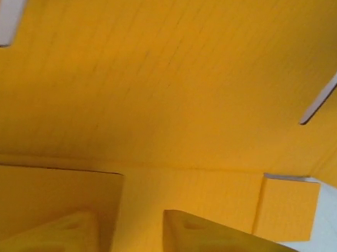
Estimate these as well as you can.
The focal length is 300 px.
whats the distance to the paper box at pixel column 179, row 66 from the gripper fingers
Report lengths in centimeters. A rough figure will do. around 5 centimetres
